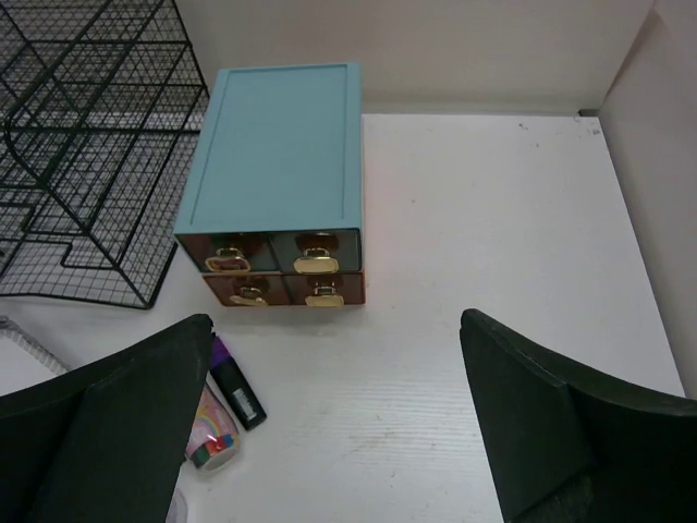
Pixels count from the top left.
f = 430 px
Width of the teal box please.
Around 15.9 cm.
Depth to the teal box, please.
Around 37.7 cm.
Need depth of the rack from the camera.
Around 65.7 cm.
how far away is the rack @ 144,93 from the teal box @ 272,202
Around 43.0 cm.
